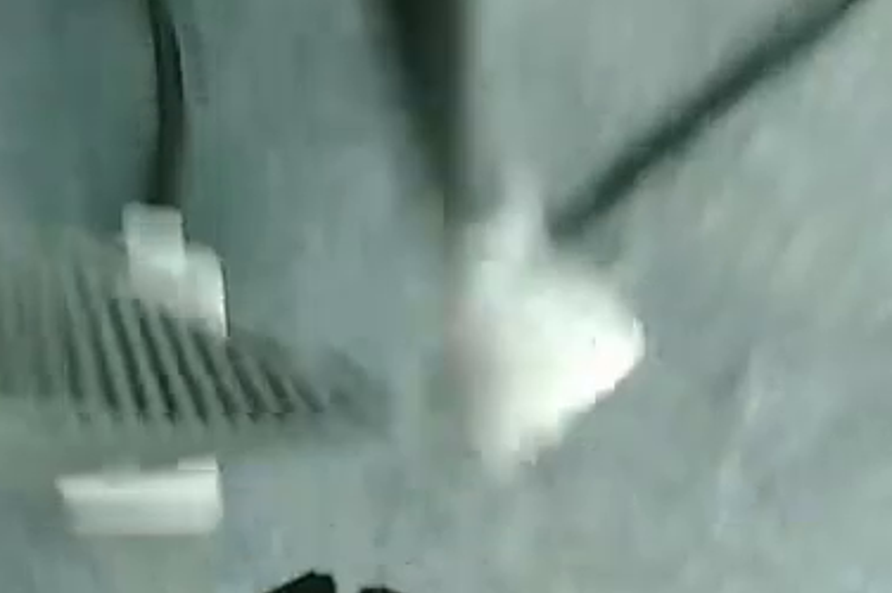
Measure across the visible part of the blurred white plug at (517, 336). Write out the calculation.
True size ≈ 4.0 cm
Edge pixels: (458, 266), (582, 413)
Apparent size = √((582 − 458)² + (413 − 266)²) = 192 px
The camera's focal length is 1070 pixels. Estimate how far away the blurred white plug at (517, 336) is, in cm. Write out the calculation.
Depth = focal length × true size / apparent size = 1070 × 4.0 / 192 = 22.3 cm
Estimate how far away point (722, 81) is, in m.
0.230
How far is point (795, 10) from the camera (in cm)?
23.2
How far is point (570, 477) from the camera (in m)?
0.222
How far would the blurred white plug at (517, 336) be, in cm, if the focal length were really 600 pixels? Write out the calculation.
Depth = focal length × true size / apparent size = 600 × 4.0 / 192 = 12.5 cm
